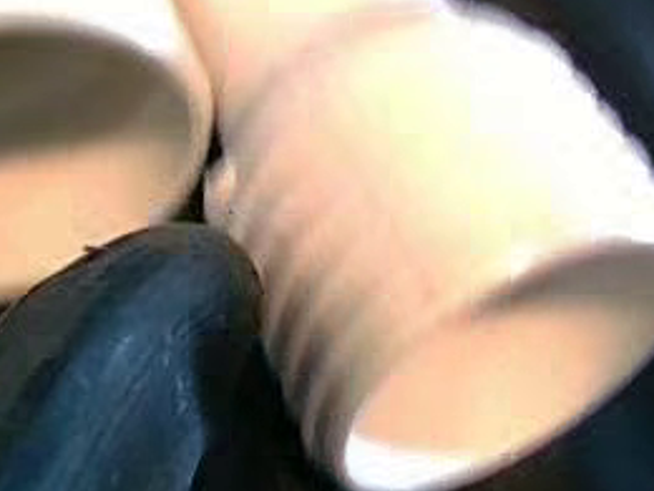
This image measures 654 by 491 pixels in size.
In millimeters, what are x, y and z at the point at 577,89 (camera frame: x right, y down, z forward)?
(25, -16, 100)

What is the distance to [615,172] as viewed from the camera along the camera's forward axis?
9.3 cm

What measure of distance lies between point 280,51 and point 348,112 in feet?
0.050

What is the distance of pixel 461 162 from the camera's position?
9.0cm

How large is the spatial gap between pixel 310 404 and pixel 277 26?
0.041 metres

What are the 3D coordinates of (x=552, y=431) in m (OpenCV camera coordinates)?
(0.024, 0.019, 0.106)

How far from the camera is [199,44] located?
118 millimetres

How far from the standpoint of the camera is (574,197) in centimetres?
8.7

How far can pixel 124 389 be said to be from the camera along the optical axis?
0.247ft

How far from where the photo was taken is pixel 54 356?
0.074 metres

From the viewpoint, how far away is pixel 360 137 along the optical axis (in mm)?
95

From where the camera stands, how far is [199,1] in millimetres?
117

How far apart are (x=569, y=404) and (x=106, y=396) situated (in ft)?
0.168

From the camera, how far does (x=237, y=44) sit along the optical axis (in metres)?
0.113

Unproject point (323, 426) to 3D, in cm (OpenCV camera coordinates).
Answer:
(0.0, 1.7, 9.7)

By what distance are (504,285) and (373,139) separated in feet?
0.065

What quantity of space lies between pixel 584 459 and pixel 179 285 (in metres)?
0.054

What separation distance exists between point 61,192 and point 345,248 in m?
0.043
